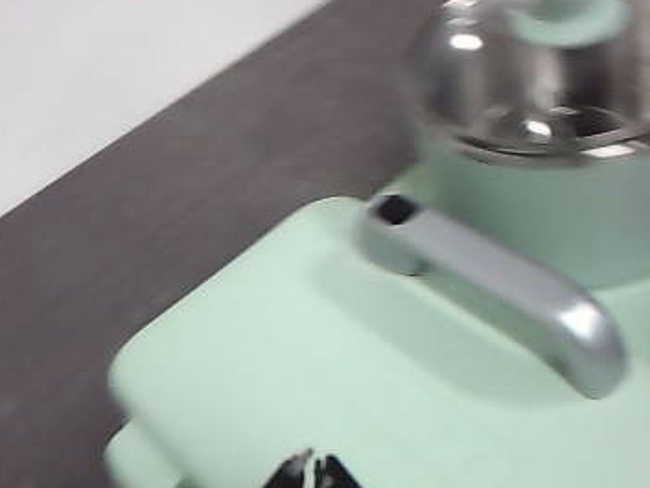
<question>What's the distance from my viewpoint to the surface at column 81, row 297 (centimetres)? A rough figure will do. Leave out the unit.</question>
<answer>60</answer>
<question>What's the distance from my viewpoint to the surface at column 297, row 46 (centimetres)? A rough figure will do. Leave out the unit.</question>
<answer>78</answer>
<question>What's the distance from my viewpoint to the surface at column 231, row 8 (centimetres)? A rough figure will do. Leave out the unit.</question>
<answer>77</answer>
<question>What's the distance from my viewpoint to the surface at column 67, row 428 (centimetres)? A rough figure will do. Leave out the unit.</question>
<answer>51</answer>
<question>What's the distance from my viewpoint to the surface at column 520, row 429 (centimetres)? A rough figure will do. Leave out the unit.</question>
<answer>33</answer>
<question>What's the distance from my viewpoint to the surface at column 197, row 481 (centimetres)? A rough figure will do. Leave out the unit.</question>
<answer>36</answer>
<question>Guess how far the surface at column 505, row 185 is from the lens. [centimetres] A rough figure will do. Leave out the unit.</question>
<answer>38</answer>
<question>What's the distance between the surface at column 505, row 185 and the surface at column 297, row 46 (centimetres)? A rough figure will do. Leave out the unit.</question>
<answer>44</answer>
